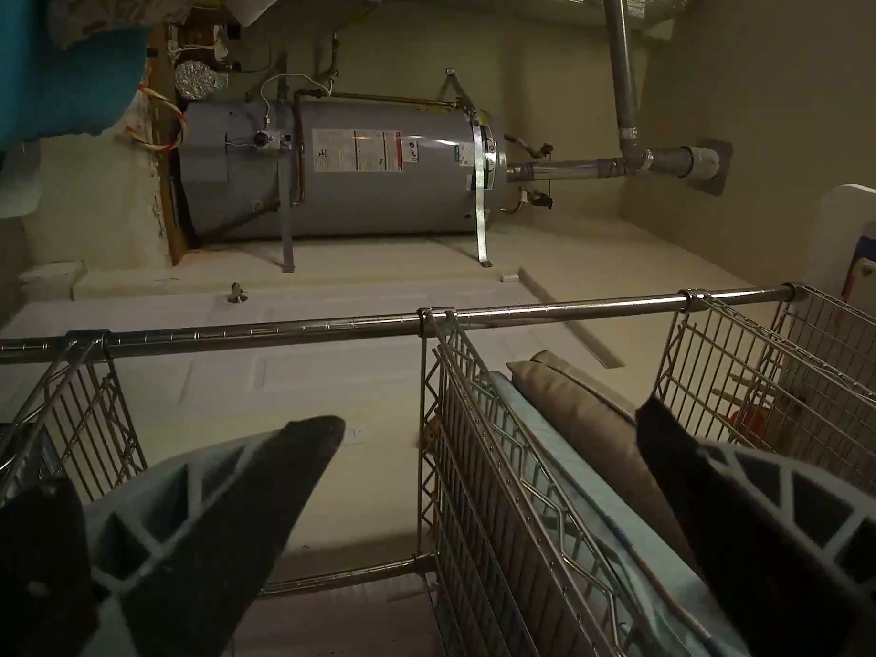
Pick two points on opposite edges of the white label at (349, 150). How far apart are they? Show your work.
True size ≈ 38.2 cm
Opposite edges: (312, 150), (403, 150)
Apparent size = 403 - 312 = 91 px
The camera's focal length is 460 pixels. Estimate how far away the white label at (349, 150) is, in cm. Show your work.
Depth = focal length * true size / apparent size = 460 * 38.2 / 91 = 193.1 cm
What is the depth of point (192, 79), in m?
1.709
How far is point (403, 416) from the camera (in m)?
1.131
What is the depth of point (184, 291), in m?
1.640
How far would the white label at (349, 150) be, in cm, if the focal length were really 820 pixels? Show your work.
Depth = focal length * true size / apparent size = 820 * 38.2 / 91 = 344.2 cm
